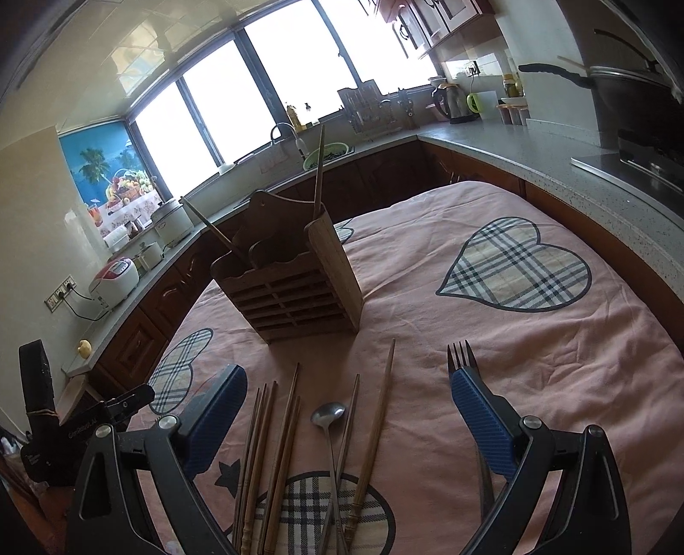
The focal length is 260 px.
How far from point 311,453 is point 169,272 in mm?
1408

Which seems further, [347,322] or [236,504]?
[347,322]

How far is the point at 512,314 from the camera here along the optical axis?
9.06 inches

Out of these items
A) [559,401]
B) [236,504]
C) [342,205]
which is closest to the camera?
[559,401]

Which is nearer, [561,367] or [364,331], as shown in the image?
[561,367]

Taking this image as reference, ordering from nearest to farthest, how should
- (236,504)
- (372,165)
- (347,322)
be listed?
1. (236,504)
2. (347,322)
3. (372,165)

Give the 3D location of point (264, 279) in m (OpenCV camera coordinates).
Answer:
(-0.091, -0.014, 0.281)

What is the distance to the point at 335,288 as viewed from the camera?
27.6cm

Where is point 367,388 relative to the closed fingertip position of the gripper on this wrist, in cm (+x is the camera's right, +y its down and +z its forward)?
(1.8, 5.6, 11.3)

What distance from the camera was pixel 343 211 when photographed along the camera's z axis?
1511 millimetres

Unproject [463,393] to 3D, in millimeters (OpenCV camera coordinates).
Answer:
(49, 43, 98)

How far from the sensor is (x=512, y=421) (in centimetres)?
6.6

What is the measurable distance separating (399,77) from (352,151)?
42.48 inches

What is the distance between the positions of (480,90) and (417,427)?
191.4 centimetres

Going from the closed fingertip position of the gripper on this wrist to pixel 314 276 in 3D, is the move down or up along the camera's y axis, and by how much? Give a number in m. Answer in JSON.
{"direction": "up", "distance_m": 0.053}

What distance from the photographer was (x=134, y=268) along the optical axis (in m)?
1.113

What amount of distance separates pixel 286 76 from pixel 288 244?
2.157 meters

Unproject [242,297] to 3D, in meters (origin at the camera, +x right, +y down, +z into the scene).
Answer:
(-0.129, 0.006, 0.307)

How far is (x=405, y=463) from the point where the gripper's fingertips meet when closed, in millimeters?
114

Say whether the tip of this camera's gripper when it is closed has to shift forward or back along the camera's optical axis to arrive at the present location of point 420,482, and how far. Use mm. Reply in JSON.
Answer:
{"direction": "forward", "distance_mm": 24}

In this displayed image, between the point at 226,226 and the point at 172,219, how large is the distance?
460 millimetres

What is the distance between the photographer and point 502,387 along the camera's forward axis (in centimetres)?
18.2

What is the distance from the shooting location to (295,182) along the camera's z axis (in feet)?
4.542

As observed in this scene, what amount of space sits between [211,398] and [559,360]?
0.249 m

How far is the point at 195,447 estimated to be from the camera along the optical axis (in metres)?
0.062

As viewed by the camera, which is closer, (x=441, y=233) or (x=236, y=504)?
(x=236, y=504)

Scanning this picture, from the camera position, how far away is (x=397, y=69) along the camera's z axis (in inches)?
61.55
